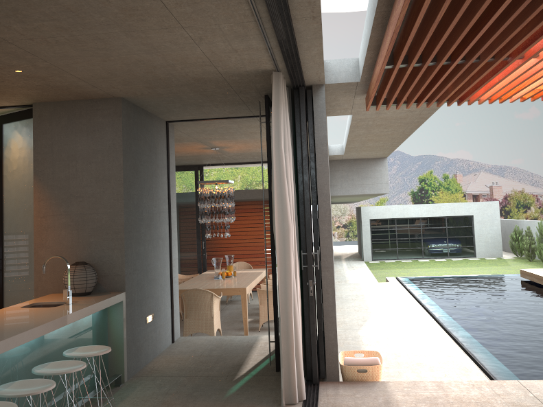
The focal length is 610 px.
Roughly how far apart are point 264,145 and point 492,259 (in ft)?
69.6

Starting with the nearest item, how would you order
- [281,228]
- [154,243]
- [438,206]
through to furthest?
1. [281,228]
2. [154,243]
3. [438,206]

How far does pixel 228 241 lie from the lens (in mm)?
19134

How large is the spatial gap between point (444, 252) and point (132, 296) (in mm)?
26549

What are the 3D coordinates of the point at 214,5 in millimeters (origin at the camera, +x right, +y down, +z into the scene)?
(-351, -1224, 3662)

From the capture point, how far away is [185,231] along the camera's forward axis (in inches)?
610

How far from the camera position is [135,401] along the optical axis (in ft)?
18.4

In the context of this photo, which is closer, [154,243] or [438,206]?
[154,243]

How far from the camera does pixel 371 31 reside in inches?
173

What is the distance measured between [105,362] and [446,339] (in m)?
5.26

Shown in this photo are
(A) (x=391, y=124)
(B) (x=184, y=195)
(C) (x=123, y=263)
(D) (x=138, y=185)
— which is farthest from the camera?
(B) (x=184, y=195)

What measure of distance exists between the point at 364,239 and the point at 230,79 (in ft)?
85.9

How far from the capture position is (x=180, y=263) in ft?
50.8

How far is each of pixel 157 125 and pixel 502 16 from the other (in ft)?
16.2

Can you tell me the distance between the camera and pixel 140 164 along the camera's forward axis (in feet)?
22.8

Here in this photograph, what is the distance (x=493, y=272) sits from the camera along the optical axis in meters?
23.8

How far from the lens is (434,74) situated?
505 centimetres

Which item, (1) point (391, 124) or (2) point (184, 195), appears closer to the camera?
(1) point (391, 124)

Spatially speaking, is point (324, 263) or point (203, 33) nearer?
point (203, 33)

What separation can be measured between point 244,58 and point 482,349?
18.9 ft

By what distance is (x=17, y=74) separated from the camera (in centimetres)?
518

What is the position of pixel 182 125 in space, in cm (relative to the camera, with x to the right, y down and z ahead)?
(-127, -112, 864)

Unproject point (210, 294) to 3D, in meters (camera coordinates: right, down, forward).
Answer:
(-0.92, 1.36, 9.25)
